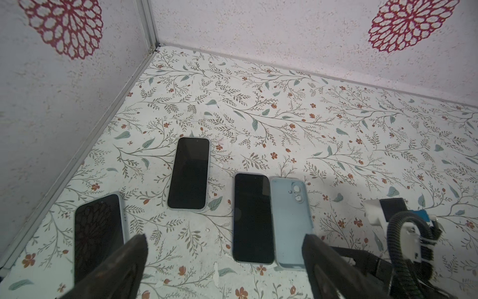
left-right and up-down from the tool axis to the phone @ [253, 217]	6 centimetres right, 16 centimetres down.
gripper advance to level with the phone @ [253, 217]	16 centimetres.
